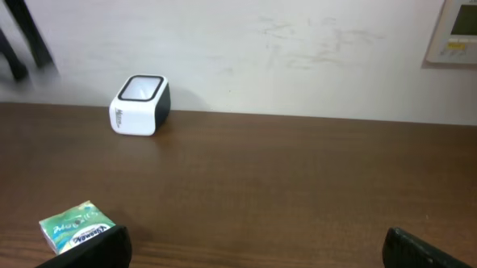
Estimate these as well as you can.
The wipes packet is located 10.3 inches from the end effector's fingertips.
